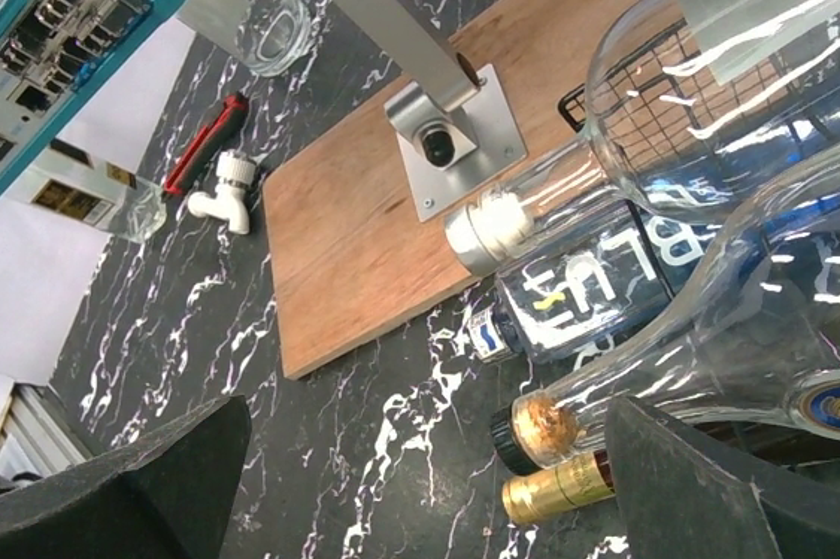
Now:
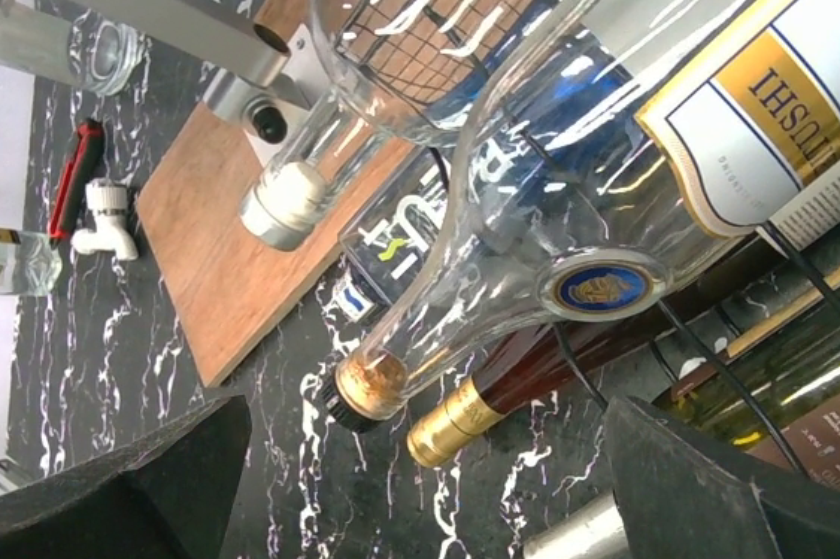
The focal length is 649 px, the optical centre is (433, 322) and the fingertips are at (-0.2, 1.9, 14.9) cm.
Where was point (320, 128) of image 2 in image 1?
[536, 168]
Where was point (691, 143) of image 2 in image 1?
out of view
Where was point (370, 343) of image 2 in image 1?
[554, 388]
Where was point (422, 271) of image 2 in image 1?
[637, 334]
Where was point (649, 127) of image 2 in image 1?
out of view
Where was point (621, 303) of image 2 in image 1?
out of view
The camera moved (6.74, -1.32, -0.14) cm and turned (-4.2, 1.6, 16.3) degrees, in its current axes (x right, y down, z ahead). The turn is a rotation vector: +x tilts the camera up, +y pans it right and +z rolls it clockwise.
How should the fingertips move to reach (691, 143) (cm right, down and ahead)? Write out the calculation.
Same point in image 1: out of view, so can't triangulate
Estimated depth ≈ 15.7 cm
Right of the camera = (x - centre x) × depth / focal length = (691 - 433) × 15.7 / 649 = 6.2 cm
Down from the camera = (y - centre y) × depth / focal length = (143 - 322) × 15.7 / 649 = -4.3 cm
Offset = (right, down, depth) - fingertips = (6.2, -4.3, 15.7) - (-0.2, 1.9, 14.9) = (6.4, -6.2, 0.8) cm
If I closed now, would that point be between the fingertips? no
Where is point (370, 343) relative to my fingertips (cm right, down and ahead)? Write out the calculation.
Same point in image 1: (554, 388)
Lens distortion: small
Without the rotation = (554, 388) rotated by (4.2, -1.6, -16.3) degrees = (542, 307)
Parallax in x = 542 - 370 = 172 px
Pixels from centre = 542 - 433 = 109 px
Depth = (focal length × move right - pixels from centre × move ahead) / parallax = (649 × 6.74 - 109 × (-0.14)) / 172 = (4374.26 - (-15.26)) / 172 = 4389.52 / 172 = 25.5 cm
Right of the camera = (x - centre x) × depth / focal length = (370 - 433) × 25.5 / 649 = -2.5 cm
Down from the camera = (y - centre y) × depth / focal length = (343 - 322) × 25.5 / 649 = 0.8 cm
Offset = (right, down, depth) - fingertips = (-2.5, 0.8, 25.5) - (-0.2, 1.9, 14.9) = (-2.3, -1.1, 10.6) cm
If I closed now, would that point be between the fingertips? no
